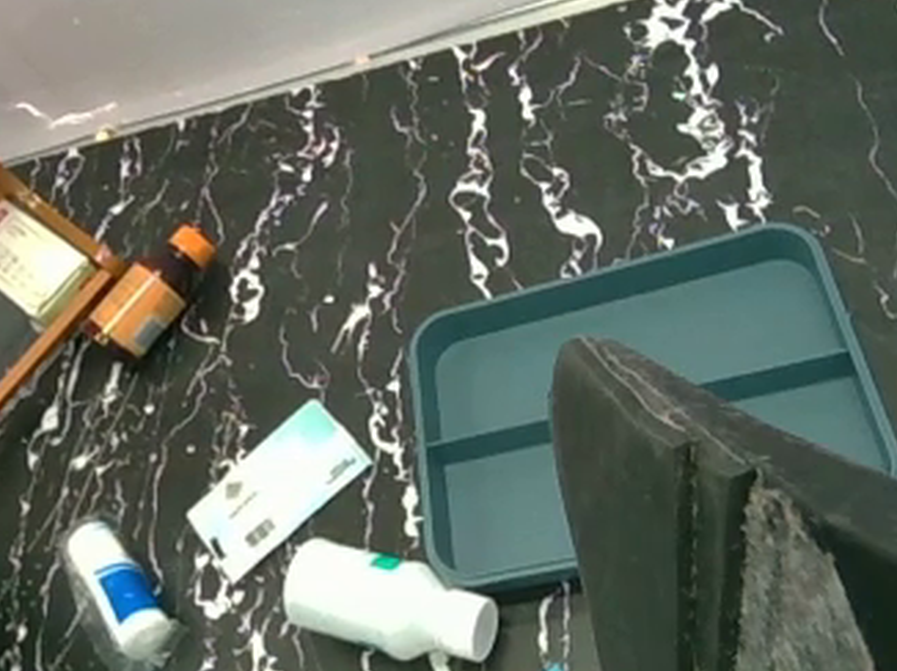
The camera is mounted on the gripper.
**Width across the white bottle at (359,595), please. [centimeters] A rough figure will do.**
4cm

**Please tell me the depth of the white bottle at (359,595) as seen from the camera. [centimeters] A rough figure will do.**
51cm

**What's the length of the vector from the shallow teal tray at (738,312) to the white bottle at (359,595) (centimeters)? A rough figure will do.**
24cm

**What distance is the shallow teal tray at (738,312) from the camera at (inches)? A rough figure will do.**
22in

